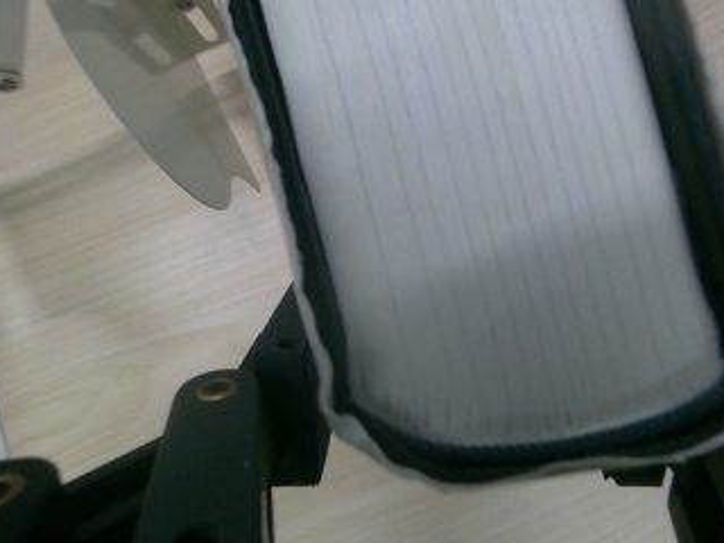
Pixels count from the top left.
- In this picture, how far from the camera is the book located at (507,204), in cm?
- 6.3 cm
- what depth is the spot at (225,125) at
In cm, please.
- 25.2 cm
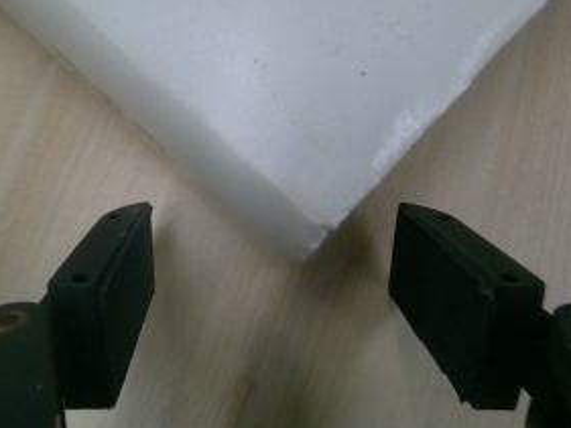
- In this picture, how far from the camera is the spot at (533,35), in cm?
- 13.1 cm
- what depth is the spot at (129,376) at
In cm, please.
- 10.3 cm
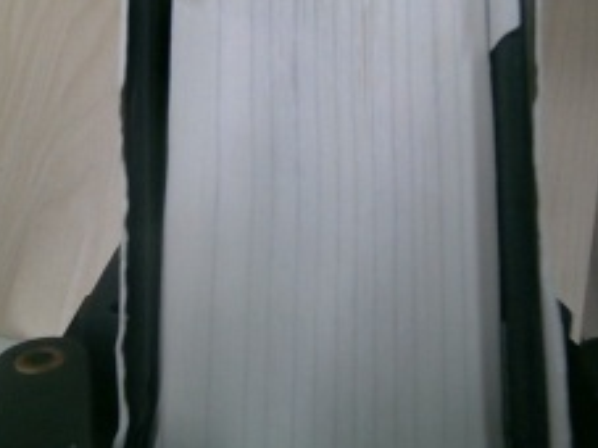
- In this picture, how far from the camera is the page block located at (330,235), in cm?
- 7.3 cm
- what depth is the spot at (159,320) at
In cm, please.
- 7.5 cm
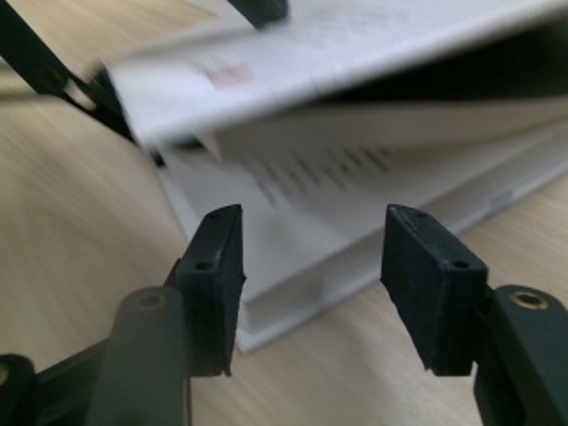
- In this picture, how far from the camera is the spot at (386,158), in cm?
- 17.1 cm
- what depth is the page block located at (437,167) at
In cm, please.
- 16.6 cm
